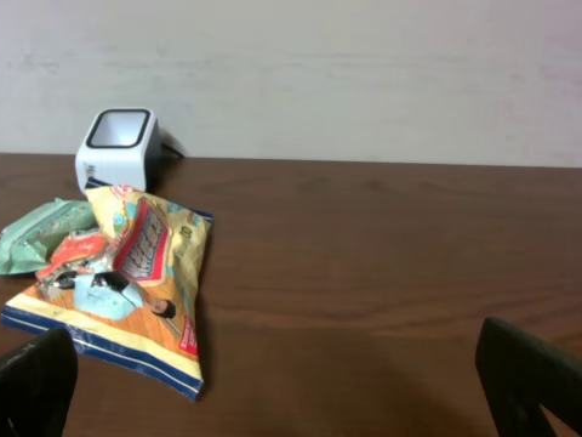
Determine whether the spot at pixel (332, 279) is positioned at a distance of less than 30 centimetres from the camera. no
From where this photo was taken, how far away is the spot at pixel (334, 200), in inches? 19.5 inches
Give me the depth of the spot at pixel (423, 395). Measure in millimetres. 267 millimetres
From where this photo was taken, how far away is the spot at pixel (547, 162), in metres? 0.593 metres
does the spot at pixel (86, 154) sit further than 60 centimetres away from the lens no
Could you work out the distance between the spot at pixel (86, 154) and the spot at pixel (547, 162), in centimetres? 63.8 centimetres
